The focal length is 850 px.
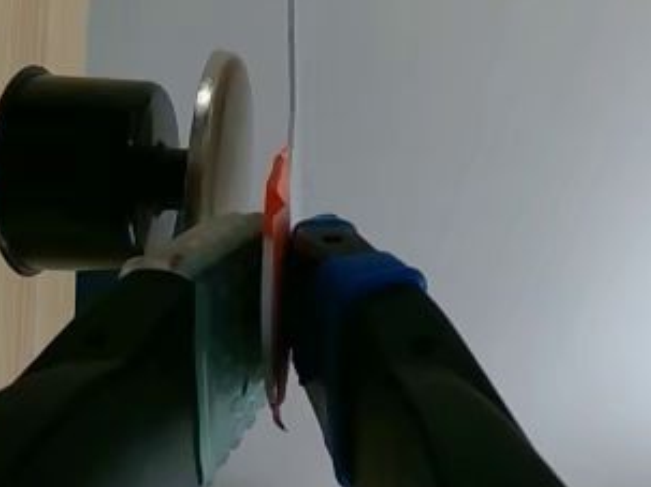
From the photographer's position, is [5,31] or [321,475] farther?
[321,475]

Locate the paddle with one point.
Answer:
[293, 39]

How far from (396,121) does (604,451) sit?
56.50 inches

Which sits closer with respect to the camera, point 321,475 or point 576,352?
point 576,352

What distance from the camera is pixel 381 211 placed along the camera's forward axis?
150.4cm

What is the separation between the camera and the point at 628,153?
1345 millimetres

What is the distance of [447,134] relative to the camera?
4.368ft

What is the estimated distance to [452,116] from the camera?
4.265ft

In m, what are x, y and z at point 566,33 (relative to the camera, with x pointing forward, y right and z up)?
(1.157, 0.337, 0.295)

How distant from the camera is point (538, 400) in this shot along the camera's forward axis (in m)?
2.07

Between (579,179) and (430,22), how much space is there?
42.2 cm

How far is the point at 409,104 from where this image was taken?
4.213ft

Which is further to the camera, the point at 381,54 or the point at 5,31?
the point at 381,54

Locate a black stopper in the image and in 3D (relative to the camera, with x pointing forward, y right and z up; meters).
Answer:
(80, 166), at (0.145, -0.041, 0.013)

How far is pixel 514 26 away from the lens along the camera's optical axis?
115.6 cm

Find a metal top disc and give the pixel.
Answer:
(215, 149)

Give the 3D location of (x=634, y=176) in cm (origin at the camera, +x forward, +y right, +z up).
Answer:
(138.8, 52.0, 11.2)

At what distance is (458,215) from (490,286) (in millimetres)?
237

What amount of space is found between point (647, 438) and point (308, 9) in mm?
1641

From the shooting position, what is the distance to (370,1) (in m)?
1.14
